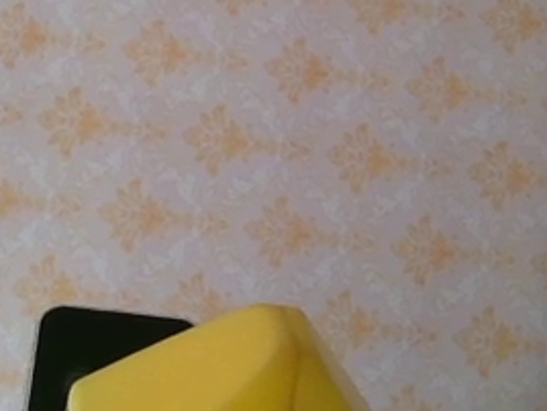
pixel (196, 399) distance from viewpoint: 10.6 centimeters
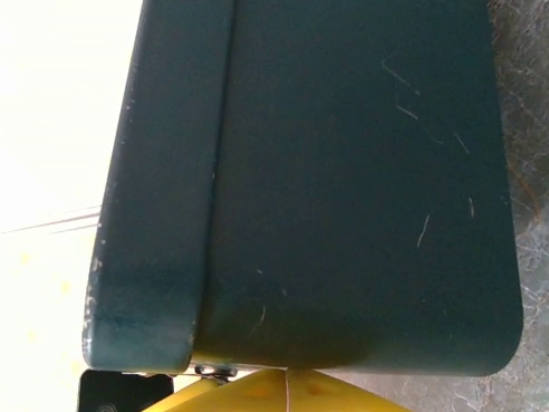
pixel (339, 237) distance from viewpoint: 7.0 centimeters
